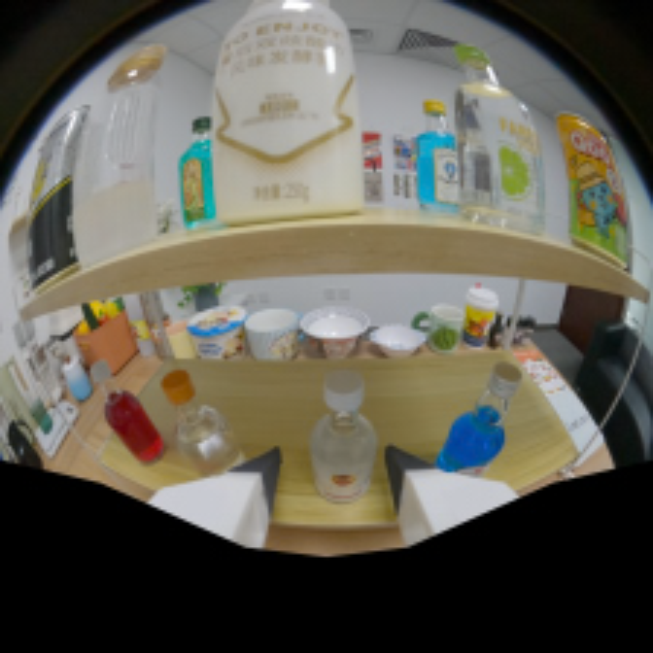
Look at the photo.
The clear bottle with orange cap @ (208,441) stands 10cm high.
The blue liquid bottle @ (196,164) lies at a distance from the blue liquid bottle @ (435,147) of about 17cm.
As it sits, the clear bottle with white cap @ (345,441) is 10cm tall.
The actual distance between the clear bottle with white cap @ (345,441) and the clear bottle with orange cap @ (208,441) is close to 8cm.
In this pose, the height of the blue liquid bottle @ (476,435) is 10cm.
